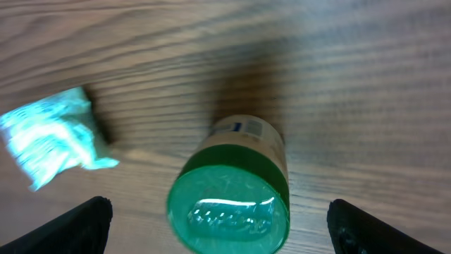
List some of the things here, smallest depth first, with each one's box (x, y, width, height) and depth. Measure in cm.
- green-capped bottle: [167, 115, 123, 139]; 11.3 cm
- crumpled plastic packet: [0, 87, 119, 104]; 19.0 cm

